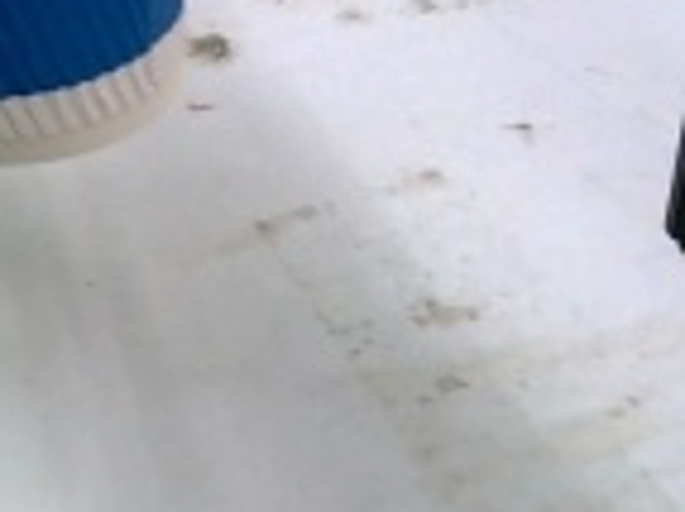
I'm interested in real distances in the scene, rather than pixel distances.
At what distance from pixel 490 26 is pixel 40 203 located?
233mm

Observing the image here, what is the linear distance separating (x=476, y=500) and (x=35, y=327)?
5.95 inches

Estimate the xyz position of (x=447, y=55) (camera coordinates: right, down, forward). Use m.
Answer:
(0.047, -0.093, 0.479)

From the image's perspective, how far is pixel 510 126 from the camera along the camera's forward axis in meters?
0.429

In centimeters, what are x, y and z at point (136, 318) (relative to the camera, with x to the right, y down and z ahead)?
(-6.8, 2.0, 34.3)

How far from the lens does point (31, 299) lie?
353mm

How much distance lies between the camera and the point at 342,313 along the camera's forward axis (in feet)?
1.131

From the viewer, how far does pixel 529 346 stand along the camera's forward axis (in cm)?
33.1

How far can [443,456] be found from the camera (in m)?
0.299

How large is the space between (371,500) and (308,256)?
10.5 centimetres

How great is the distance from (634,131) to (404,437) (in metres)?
0.185

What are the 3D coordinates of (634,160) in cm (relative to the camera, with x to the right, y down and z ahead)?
(10.9, -3.8, 40.9)

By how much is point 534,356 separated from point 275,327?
80 mm

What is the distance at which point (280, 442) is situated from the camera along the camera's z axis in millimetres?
303

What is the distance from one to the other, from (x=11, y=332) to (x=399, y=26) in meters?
0.254

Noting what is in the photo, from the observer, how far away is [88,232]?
380 millimetres

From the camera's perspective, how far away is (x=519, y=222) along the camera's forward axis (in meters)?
0.380

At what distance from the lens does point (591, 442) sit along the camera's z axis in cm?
30.3
